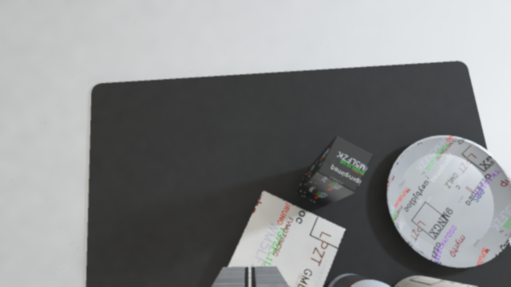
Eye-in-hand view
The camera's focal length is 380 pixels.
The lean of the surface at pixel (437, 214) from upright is 90°.
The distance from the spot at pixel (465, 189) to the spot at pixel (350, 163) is 20.3 centimetres.
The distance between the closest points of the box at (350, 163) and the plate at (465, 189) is 5.1 centimetres.
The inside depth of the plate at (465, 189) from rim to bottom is 1.3 centimetres.
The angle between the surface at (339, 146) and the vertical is 90°.
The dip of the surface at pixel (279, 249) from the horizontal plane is 0°.
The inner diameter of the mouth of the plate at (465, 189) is 13.6 centimetres.
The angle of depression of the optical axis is 75°.
